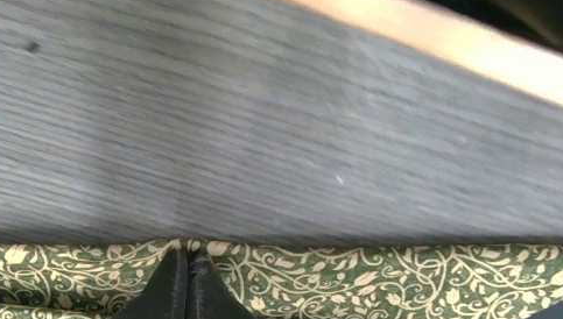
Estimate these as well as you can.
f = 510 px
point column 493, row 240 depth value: 0.157m
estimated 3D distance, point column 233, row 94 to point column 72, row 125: 0.042m
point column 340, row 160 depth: 0.140m
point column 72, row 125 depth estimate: 0.125m
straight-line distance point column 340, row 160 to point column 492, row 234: 0.052m
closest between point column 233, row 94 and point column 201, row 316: point column 201, row 316
